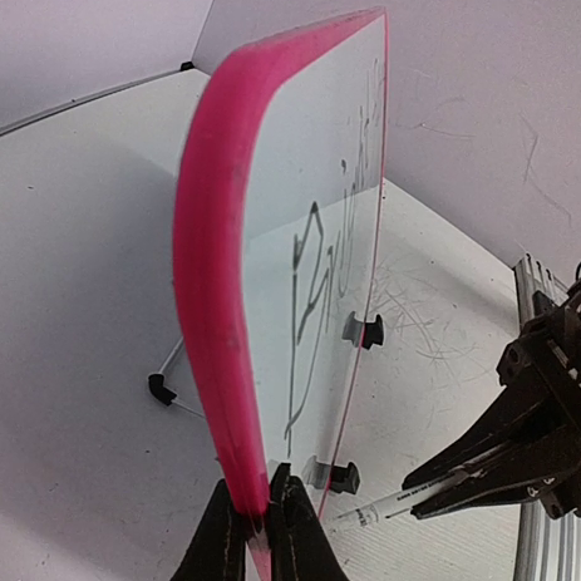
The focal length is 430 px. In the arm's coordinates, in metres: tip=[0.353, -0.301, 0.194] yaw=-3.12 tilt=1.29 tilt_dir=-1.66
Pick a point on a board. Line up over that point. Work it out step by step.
Board: at (241, 210)
Where the gripper would land: (156, 571)
Gap right in the picture: about -0.029 m (measured parallel to the ground, though from here the point appears right of the landing spot)
Gap up in the picture: about 0.004 m
Picture right, in the arm's axes = (cos(yaw), sin(yaw)) = (cos(-3.12), sin(-3.12)) = (-1.000, -0.022)
Picture up, in the arm's axes = (-sin(yaw), cos(yaw)) = (0.022, -1.000)
Move = gap right * picture right + gap up * picture up = -0.029 * (-1.000, -0.022) + 0.004 * (0.022, -1.000) = (0.029, -0.003) m
New position = tip + move = (0.353, -0.301) + (0.029, -0.003) = (0.382, -0.304) m
Distance to move = sqrt(0.029^2 + (-0.003)^2) = 0.029 m
Lined up already (within 0.02 m)? 0.029 >= 0.02, so no
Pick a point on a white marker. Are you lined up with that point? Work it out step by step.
White marker: at (394, 505)
Where the gripper would land: (156, 571)
Gap right in the picture: about 0.084 m
Gap up in the picture: about 0.018 m
Picture right, in the arm's axes = (cos(yaw), sin(yaw)) = (cos(-3.12), sin(-3.12)) = (-1.000, -0.022)
Picture up, in the arm's axes = (-sin(yaw), cos(yaw)) = (0.022, -1.000)
Move = gap right * picture right + gap up * picture up = 0.084 * (-1.000, -0.022) + 0.018 * (0.022, -1.000) = (-0.084, -0.020) m
New position = tip + move = (0.353, -0.301) + (-0.084, -0.020) = (0.269, -0.321) m
Distance to move = sqrt((-0.084)^2 + (-0.020)^2) = 0.086 m
Lined up (within 0.02 m)? 0.086 >= 0.02, so no
